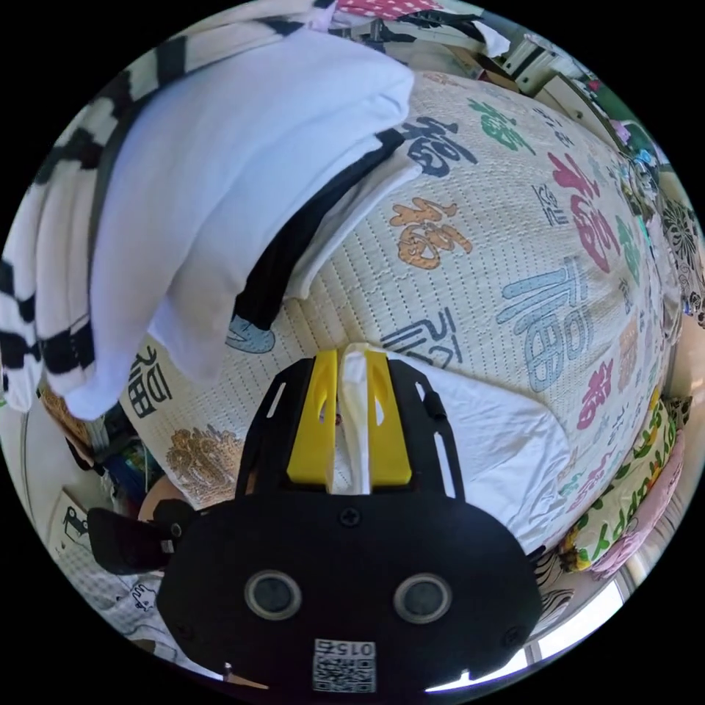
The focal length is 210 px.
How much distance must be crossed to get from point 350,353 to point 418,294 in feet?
0.225

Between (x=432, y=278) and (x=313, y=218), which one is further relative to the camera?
(x=432, y=278)

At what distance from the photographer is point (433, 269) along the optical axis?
0.144m

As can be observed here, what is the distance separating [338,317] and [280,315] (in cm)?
4.6

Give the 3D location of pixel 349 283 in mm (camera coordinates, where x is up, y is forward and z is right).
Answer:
(56, 147, -3)

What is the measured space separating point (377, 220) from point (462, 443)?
211 millimetres

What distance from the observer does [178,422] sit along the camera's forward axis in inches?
6.81

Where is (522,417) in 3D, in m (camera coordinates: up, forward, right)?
(-0.063, 0.171, 0.180)

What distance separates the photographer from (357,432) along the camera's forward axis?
0.167 m

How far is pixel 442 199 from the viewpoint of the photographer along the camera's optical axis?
5.14 inches

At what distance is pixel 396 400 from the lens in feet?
0.277

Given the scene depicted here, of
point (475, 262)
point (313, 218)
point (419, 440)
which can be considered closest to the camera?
point (419, 440)

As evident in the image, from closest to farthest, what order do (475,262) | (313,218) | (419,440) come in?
(419,440) → (313,218) → (475,262)

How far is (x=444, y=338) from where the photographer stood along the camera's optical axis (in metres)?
0.156

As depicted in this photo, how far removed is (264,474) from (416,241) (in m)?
0.170

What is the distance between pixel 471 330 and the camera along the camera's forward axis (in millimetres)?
155

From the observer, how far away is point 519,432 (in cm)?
17.4

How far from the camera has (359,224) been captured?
0.137 meters

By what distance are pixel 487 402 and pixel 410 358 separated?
0.301 feet

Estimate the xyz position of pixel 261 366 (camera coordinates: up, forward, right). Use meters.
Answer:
(-0.007, 0.162, -0.077)

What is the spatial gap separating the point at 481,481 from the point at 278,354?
10.18 inches

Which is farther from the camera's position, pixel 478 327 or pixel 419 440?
pixel 478 327
